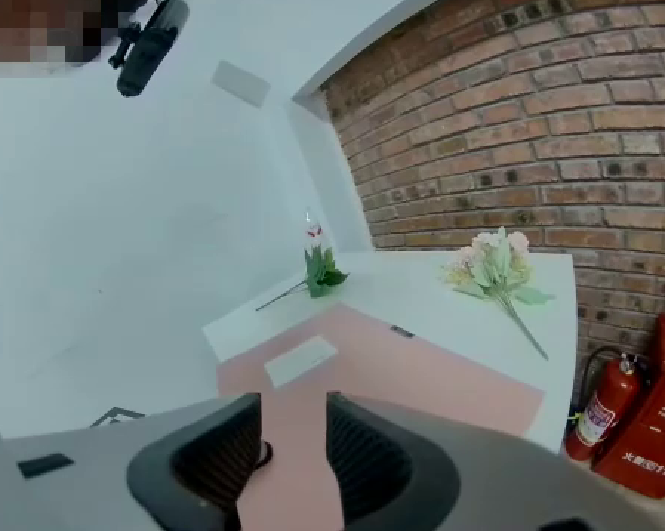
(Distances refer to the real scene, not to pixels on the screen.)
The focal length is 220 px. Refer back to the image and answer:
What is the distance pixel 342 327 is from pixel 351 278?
13.33 inches

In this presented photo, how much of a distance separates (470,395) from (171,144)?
1043 mm

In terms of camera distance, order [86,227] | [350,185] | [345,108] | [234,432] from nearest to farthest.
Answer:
[234,432]
[86,227]
[345,108]
[350,185]

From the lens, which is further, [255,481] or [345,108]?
[345,108]

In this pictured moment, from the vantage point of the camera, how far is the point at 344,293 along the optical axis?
57.9 centimetres

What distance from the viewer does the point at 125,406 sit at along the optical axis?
1.648ft

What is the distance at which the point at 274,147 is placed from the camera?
36.25 inches

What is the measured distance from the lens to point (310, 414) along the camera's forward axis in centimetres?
19.4

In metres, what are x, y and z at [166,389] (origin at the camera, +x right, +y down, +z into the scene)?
(-0.610, 0.463, 0.613)

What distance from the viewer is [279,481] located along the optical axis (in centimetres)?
13.2

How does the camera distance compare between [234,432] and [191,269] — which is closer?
[234,432]

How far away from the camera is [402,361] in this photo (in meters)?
0.23

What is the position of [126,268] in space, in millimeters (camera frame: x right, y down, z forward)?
(-687, -9, 564)

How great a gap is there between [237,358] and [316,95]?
106.2 cm

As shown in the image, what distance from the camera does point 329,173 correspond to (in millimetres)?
936

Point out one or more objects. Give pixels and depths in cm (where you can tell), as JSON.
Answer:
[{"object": "table", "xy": [406, 287], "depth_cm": 50.8}, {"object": "fire extinguisher", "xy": [606, 406]}, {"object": "flowers", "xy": [495, 266], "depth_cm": 37.7}, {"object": "folder", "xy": [406, 370], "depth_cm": 22.0}]

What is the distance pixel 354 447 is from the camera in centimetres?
8.4

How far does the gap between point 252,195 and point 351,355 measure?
2.616ft
